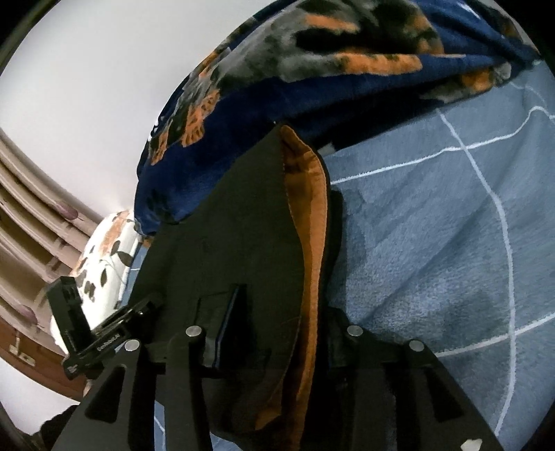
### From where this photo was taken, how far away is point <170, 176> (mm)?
239 mm

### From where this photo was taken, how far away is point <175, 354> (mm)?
63 mm

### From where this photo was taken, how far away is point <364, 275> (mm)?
105 mm

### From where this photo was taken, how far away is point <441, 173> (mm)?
98 mm

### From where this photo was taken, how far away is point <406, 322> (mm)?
79 mm

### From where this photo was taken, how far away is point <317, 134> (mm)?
157 mm

